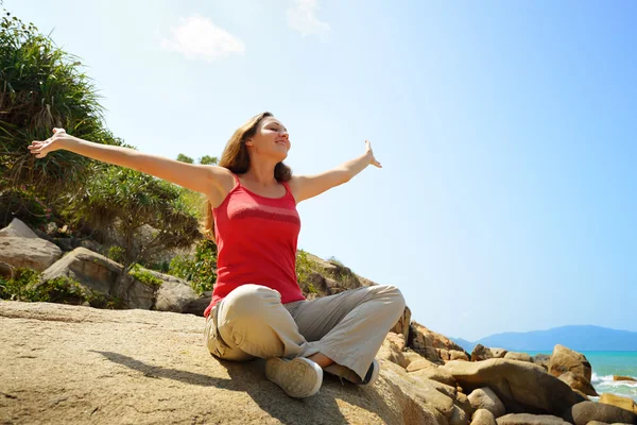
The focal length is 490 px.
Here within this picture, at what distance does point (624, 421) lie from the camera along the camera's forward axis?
8945 mm

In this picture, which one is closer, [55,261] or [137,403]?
[137,403]

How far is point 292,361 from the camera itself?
2.64 m

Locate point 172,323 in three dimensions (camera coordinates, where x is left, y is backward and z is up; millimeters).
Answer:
(1340, -4516, -1019)

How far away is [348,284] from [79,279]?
10.8m

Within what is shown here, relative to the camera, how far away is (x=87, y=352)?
9.90 feet

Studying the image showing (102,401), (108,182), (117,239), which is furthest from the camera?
(117,239)

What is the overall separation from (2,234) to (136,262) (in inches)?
136

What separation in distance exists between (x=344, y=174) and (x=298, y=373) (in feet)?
6.26

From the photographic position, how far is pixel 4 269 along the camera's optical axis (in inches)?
412

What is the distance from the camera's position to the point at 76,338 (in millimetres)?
3355

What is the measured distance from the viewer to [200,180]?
3.29 meters

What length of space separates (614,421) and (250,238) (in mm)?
8879

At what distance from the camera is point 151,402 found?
8.04 ft

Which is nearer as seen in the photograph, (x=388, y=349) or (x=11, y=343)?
(x=11, y=343)

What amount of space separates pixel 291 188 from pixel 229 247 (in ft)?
2.55

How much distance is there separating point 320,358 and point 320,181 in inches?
61.9

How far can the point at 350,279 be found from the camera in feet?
66.3

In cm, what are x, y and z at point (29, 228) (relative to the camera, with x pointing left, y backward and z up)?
(846, -1438, -48)

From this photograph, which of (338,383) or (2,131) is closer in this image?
(338,383)

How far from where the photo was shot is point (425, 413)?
4059 millimetres

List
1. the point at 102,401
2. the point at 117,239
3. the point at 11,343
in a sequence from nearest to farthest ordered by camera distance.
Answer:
the point at 102,401 < the point at 11,343 < the point at 117,239

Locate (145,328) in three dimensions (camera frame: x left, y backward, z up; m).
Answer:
(1.42, -4.04, -0.96)
